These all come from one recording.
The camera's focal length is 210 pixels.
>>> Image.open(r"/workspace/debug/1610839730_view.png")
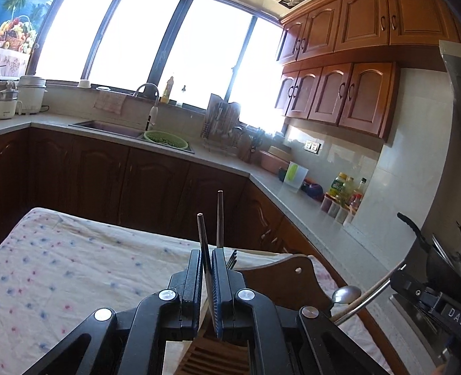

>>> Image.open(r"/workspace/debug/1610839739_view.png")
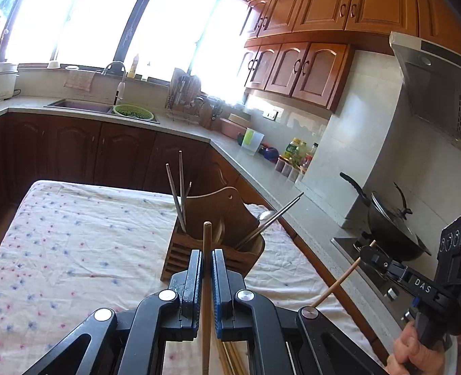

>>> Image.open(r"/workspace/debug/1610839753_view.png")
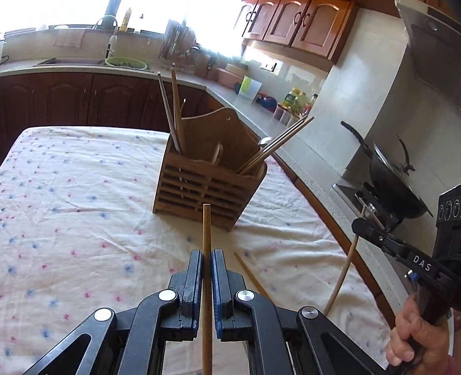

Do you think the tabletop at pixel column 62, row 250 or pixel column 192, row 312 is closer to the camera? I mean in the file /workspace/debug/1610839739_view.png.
Pixel column 192, row 312 is closer.
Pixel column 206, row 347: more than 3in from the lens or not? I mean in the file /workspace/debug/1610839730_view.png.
Yes.
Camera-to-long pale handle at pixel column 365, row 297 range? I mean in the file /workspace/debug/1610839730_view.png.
6.4in or so.
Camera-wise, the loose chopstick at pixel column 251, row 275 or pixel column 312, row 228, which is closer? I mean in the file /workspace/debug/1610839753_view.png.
The loose chopstick at pixel column 251, row 275, I think.
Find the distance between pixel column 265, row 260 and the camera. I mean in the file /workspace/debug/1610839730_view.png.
19.4in or so.
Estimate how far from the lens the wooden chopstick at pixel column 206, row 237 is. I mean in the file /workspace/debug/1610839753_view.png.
Estimated at 5.2in.
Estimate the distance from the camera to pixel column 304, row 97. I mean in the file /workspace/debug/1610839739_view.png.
Looks like 42.1in.
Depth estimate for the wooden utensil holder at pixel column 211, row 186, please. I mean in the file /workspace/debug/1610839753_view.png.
About 12.2in from the camera.
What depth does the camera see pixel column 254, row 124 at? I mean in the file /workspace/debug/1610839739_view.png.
It's roughly 76.9in from the lens.
